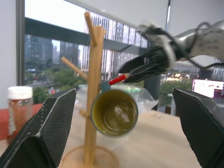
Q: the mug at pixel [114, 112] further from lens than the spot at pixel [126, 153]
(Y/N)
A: N.
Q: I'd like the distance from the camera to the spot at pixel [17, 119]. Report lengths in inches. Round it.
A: Approximately 13 inches.
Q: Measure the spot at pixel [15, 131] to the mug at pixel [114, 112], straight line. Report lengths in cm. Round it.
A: Approximately 25 centimetres.
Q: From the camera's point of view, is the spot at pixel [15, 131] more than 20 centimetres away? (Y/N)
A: Y.
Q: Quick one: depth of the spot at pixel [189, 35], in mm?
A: Approximately 296 millimetres.
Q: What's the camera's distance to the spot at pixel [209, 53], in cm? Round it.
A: Approximately 29 centimetres.
